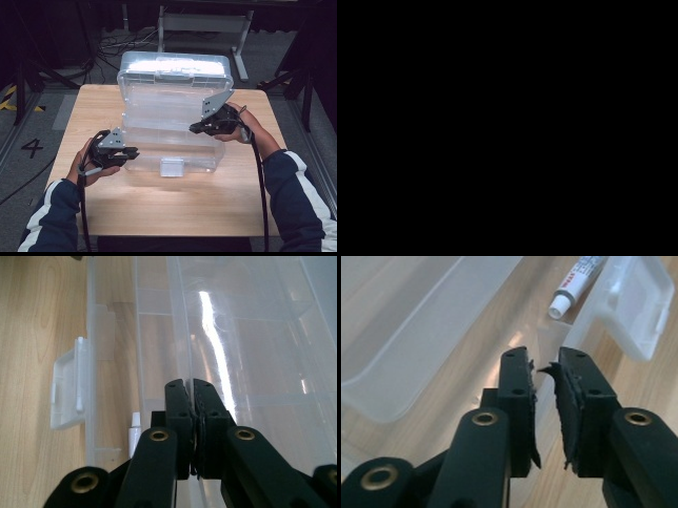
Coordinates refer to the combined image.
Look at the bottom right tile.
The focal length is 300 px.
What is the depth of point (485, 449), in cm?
6.6
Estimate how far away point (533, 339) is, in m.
0.263
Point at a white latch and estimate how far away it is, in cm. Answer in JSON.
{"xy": [643, 300], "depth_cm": 18.9}
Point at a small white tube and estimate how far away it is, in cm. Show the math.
Pixel: (579, 273)
Edge pixels: (572, 268), (590, 280)
Size in pixels = √((590 - 572)² + (280 - 268)²) = 22 px
Actual size ≈ 2.0 cm
Depth = focal length × actual size / size in pixels = 300 × 2.0 / 22 = 27.3 cm
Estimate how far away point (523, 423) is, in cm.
8.5
